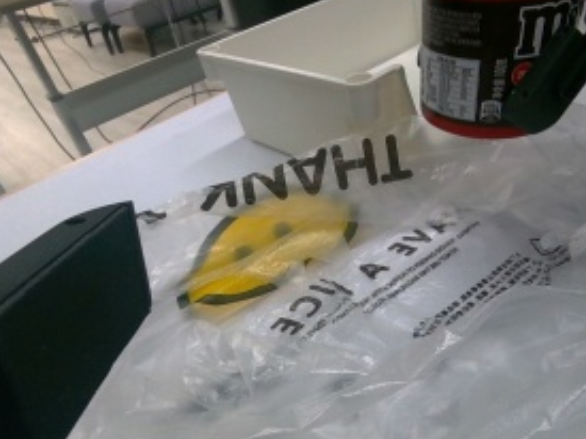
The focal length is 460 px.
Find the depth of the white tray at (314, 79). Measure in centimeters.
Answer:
About 27.8 centimeters
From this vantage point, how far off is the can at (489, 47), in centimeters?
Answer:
About 16.8 centimeters
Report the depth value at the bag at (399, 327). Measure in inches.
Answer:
About 8.2 inches
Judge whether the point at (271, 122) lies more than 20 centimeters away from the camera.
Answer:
Yes
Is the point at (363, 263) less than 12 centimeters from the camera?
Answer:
No
